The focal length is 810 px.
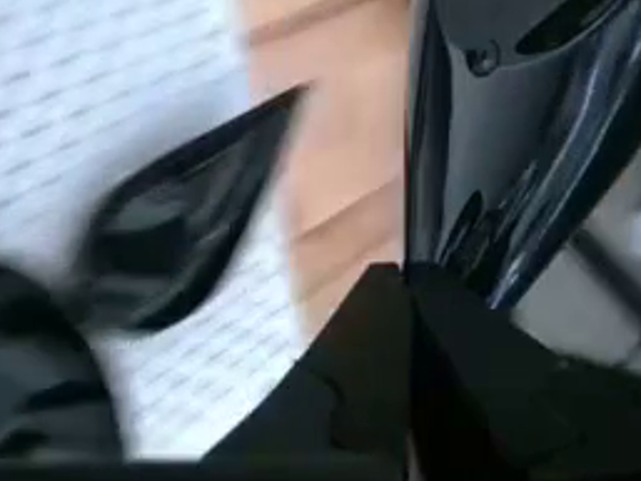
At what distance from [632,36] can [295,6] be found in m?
0.40

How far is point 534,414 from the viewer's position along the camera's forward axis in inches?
2.64

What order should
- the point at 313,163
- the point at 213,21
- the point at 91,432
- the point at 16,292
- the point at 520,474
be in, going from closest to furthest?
1. the point at 520,474
2. the point at 16,292
3. the point at 91,432
4. the point at 213,21
5. the point at 313,163

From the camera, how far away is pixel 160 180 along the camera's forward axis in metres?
0.24

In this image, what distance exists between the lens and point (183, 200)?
0.813ft

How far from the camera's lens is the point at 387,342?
8.1 centimetres

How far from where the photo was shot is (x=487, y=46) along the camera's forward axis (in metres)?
0.11

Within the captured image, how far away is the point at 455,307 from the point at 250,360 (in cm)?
23.0

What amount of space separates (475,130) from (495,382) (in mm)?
45

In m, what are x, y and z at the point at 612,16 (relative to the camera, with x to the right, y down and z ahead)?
(0.041, -0.032, 0.111)

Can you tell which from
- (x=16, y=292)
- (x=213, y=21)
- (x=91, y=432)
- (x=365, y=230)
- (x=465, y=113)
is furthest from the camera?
(x=365, y=230)

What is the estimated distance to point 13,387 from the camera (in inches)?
8.10

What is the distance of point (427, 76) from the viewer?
0.10 meters

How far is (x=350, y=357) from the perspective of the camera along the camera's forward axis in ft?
0.26

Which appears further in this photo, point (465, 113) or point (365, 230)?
point (365, 230)

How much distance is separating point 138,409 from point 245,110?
10.8cm

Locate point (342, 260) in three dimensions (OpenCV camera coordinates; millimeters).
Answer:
(16, 13, 569)

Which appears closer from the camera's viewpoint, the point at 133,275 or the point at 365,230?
the point at 133,275

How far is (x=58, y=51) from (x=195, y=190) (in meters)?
0.06

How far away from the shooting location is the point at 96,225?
0.24 metres

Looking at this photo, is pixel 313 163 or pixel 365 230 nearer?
pixel 313 163

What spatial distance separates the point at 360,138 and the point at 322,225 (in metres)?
0.07

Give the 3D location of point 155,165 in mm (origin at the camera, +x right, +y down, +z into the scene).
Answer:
(-50, -23, 246)
